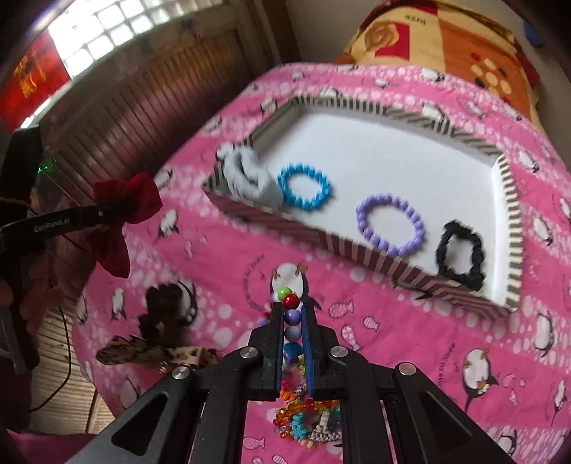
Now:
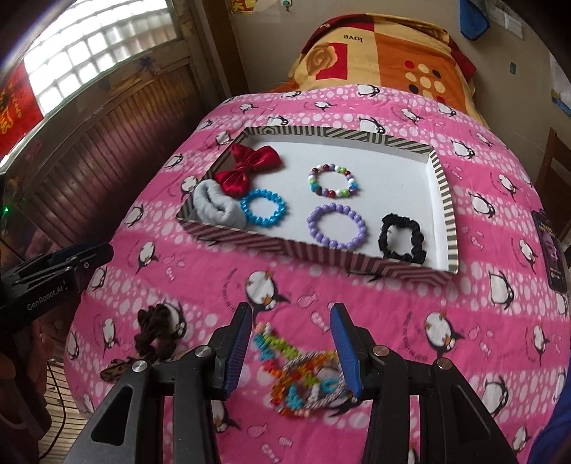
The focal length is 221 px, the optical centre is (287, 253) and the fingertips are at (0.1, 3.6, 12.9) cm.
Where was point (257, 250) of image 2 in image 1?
[291, 238]
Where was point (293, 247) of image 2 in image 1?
[335, 242]
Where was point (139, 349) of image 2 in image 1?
[143, 331]
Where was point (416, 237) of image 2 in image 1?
[476, 255]
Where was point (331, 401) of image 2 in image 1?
[338, 436]
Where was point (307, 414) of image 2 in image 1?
[310, 445]
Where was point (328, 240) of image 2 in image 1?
[378, 240]
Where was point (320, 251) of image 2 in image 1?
[366, 253]
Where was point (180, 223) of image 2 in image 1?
[206, 193]
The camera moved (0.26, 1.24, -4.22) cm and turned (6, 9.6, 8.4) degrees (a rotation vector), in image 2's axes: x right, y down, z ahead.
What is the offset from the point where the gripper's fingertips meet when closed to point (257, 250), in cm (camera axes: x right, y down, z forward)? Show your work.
Same point in image 1: (291, 238)
Lens distortion: small
With the camera's turn undone = (291, 238) rotated by (-6, -9.6, -8.4) degrees = (253, 263)
Shift in y = 263 - 250 = 13 px
Pixels from centre = 263 - 253 = 10 px
Depth = (focal length * move down - pixels from centre * move ahead) / shift = (221 * 1.24 - 10 * (-4.22)) / 13 = (274.04 - (-42.2)) / 13 = 316.24 / 13 = 24.3 cm
Right of the camera = (x - centre x) * depth / focal length = (257 - 287) * 24.3 / 221 = -3.3 cm
Down from the camera = (y - centre y) * depth / focal length = (250 - 253) * 24.3 / 221 = -0.3 cm
From the fingertips = (right, down, depth) - fingertips = (-3.3, -0.3, 24.3) - (0.1, 3.6, 12.9) = (-3.4, -3.9, 11.4) cm
Would the fingertips close on that exact spot? no
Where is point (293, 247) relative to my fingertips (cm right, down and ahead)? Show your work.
Same point in image 1: (335, 242)
Lens distortion: small
With the camera's turn undone = (335, 242) rotated by (-6, -9.6, -8.4) degrees = (297, 261)
Shift in y = 261 - 247 = 14 px
Pixels from centre = 261 - 253 = 8 px
Depth = (focal length * move down - pixels from centre * move ahead) / shift = (221 * 1.24 - 8 * (-4.22)) / 14 = (274.04 - (-33.76)) / 14 = 307.8 / 14 = 22.0 cm
Right of the camera = (x - centre x) * depth / focal length = (293 - 287) * 22.0 / 221 = 0.6 cm
Down from the camera = (y - centre y) * depth / focal length = (247 - 253) * 22.0 / 221 = -0.6 cm
From the fingertips = (right, down, depth) - fingertips = (0.6, -0.6, 22.0) - (0.1, 3.6, 12.9) = (0.5, -4.2, 9.1) cm
Would the fingertips close on that exact spot? no
